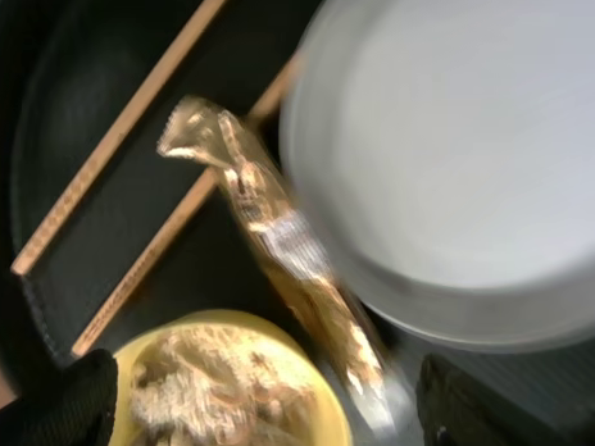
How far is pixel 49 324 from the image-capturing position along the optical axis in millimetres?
214

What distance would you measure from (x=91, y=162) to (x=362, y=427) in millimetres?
198

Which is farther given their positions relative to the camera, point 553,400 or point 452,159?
point 553,400

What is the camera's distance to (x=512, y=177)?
204mm

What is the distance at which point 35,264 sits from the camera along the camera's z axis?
207 millimetres

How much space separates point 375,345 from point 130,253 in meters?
0.128

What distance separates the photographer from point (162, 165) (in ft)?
0.658

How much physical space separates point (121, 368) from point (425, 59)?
7.78 inches

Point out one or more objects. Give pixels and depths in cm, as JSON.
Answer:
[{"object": "pale plate", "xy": [487, 158], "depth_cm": 20.3}, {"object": "gold-brown wrapper", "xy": [268, 235], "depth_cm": 17.9}]

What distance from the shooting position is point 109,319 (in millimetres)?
211

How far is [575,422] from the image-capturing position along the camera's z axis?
0.749 ft

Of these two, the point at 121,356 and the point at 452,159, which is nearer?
the point at 121,356

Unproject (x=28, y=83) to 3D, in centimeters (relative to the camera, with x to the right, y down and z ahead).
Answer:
(-13.1, -6.8, 19.1)

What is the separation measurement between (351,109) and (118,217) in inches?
4.99

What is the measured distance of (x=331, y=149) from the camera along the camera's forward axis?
0.200m

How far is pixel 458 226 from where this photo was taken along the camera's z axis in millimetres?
208

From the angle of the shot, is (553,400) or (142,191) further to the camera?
(553,400)

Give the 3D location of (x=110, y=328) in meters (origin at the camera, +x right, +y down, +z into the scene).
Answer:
(-0.100, 0.056, 0.214)
